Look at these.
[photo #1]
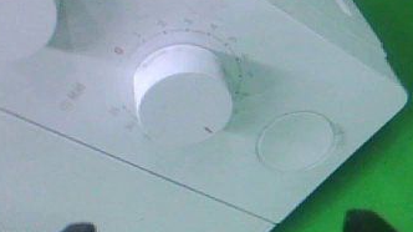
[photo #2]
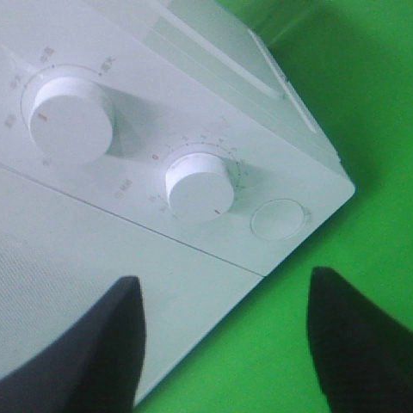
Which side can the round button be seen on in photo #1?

Right

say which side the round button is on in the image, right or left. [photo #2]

Right

